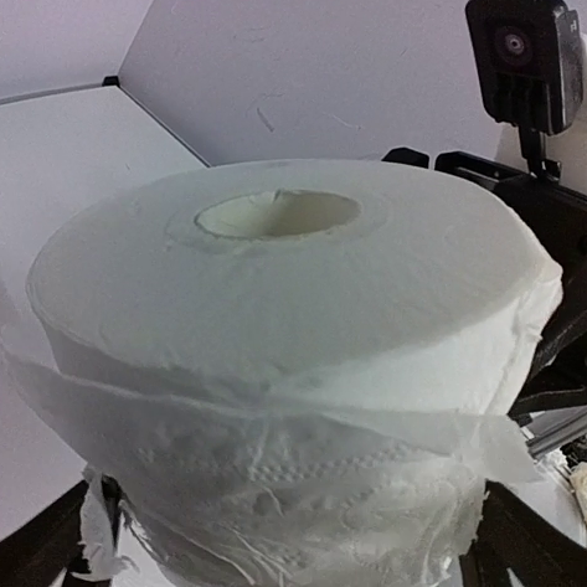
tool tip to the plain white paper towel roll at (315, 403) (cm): 5
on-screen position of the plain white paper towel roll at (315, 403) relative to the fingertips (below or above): above
